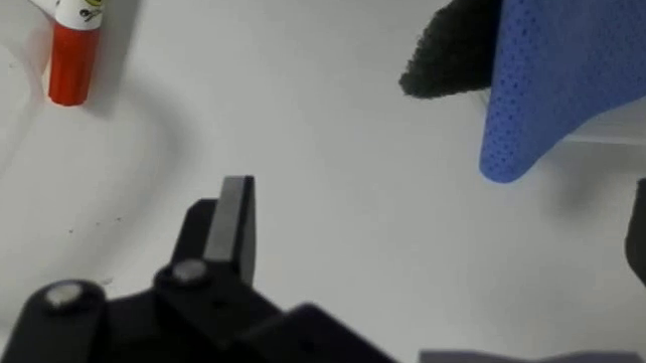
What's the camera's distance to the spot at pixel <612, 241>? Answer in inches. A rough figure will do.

14 inches

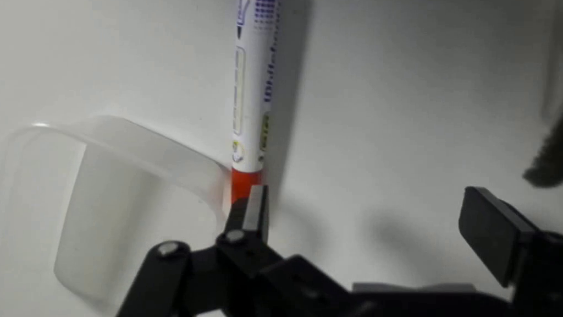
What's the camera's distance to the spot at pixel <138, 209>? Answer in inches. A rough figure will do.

10 inches

